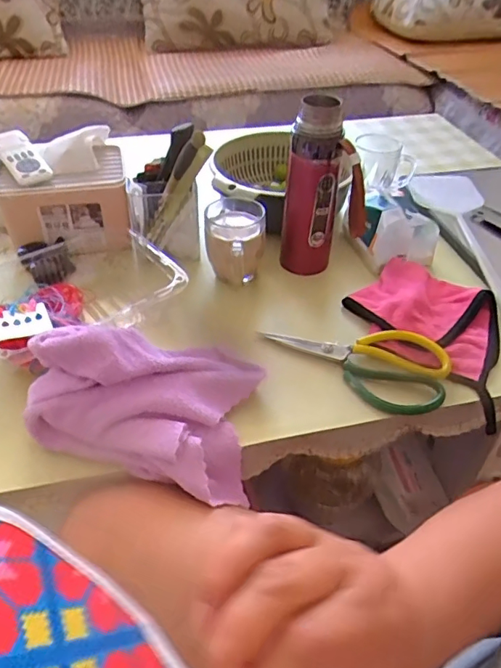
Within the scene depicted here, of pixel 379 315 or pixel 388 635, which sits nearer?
pixel 388 635

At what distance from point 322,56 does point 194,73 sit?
0.462 meters

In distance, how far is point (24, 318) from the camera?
537mm

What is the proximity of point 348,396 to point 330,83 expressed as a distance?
50.86 inches

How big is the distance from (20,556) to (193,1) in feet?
6.231

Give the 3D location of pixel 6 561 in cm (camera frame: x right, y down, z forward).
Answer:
(-10.0, 9.4, 20.8)

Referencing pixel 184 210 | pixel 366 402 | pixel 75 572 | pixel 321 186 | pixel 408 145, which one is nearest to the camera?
pixel 75 572

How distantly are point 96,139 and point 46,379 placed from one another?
396 mm

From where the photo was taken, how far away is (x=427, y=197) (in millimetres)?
858

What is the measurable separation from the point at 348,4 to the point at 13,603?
2.506 meters

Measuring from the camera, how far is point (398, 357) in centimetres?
56.3

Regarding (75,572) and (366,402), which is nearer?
(75,572)

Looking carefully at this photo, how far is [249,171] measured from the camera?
87.9cm

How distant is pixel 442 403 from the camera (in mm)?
518

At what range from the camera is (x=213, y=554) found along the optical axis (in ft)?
1.359

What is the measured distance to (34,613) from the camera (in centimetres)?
20.6

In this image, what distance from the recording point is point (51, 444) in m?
0.469

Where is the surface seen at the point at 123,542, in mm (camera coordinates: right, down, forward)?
(-103, 169, 413)

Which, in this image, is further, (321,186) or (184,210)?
(184,210)

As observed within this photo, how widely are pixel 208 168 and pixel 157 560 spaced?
557mm

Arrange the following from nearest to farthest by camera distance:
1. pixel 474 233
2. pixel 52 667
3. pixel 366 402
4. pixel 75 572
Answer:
pixel 52 667 < pixel 75 572 < pixel 366 402 < pixel 474 233

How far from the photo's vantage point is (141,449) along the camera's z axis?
0.455 meters

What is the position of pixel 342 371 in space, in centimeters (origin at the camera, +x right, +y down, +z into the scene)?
(10.1, 4.1, 55.6)
